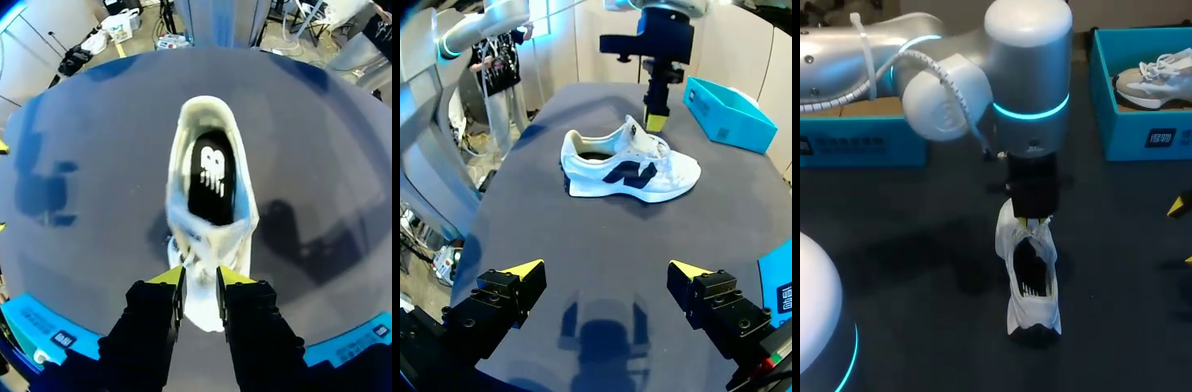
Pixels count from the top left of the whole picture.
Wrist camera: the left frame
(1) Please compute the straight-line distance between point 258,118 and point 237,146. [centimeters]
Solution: 13.3 centimeters
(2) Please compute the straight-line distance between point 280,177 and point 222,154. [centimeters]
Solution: 10.5 centimeters
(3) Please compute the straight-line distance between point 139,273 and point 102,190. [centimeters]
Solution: 15.0 centimeters
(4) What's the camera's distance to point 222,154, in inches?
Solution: 7.8 inches
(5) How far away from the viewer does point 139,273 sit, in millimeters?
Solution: 248 millimeters
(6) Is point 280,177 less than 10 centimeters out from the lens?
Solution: No
